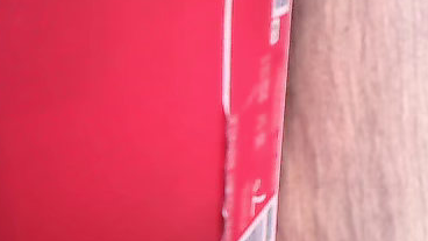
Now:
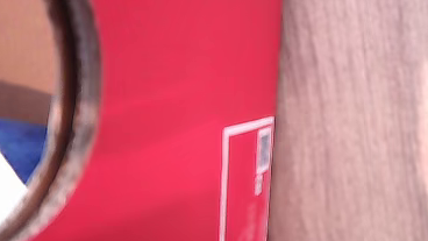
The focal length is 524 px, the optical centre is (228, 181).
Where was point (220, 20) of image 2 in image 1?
out of view
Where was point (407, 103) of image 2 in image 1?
out of view
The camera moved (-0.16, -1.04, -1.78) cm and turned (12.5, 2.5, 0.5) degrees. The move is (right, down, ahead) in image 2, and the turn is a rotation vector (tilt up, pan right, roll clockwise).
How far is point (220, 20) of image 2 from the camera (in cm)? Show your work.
Same point in image 1: out of view, so can't triangulate
Depth by eye ≈ 10.8 cm
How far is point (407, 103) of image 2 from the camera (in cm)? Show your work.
Same point in image 1: out of view, so can't triangulate
Depth by eye ≈ 14.8 cm
